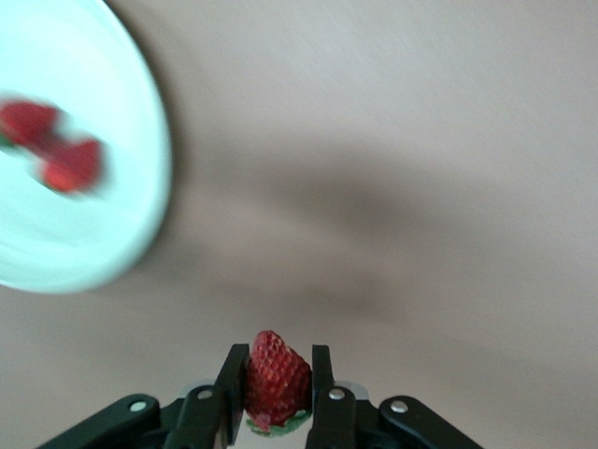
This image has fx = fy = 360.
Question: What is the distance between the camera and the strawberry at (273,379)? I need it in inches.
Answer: 5.3 inches.

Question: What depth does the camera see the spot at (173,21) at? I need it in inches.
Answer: 7.8 inches.

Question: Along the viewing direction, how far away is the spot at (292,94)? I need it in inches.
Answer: 8.0 inches.

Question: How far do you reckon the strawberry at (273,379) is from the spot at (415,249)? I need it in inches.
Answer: 5.0 inches.

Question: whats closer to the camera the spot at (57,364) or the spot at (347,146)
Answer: The spot at (347,146).

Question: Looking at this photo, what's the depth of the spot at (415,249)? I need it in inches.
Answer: 8.7 inches.

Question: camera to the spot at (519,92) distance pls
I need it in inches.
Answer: 7.4 inches.

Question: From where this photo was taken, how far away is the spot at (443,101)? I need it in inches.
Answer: 7.6 inches.

